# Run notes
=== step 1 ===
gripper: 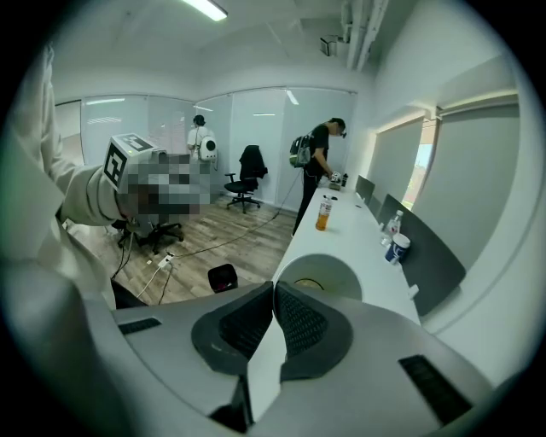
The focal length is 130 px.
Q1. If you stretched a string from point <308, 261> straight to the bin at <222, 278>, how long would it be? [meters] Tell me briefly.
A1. I get 1.19m.

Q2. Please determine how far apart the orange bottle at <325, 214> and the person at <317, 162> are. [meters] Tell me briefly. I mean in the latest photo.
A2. I get 1.02m.

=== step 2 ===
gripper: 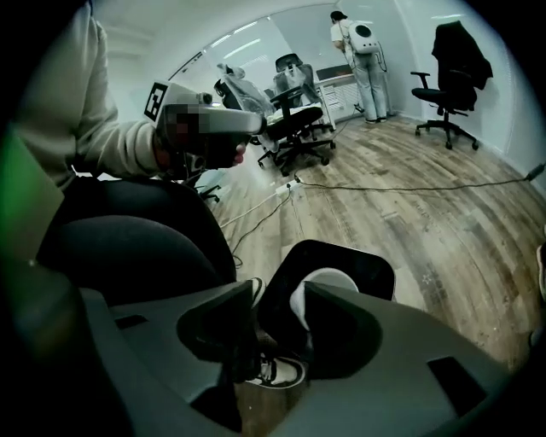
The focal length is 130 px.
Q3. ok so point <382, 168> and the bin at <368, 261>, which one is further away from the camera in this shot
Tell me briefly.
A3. Point <382, 168> sits farther back.

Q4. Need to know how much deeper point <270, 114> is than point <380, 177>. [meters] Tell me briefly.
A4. Point <270, 114> sits 0.37m further back.

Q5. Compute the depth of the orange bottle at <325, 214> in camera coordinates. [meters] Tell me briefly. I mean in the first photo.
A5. The camera is 0.69m from the orange bottle at <325, 214>.

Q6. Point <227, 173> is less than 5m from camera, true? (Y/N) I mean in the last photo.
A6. Y

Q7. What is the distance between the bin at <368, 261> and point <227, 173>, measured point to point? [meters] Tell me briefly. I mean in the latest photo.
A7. About 2.67m.

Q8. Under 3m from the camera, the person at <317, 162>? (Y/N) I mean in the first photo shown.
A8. Y

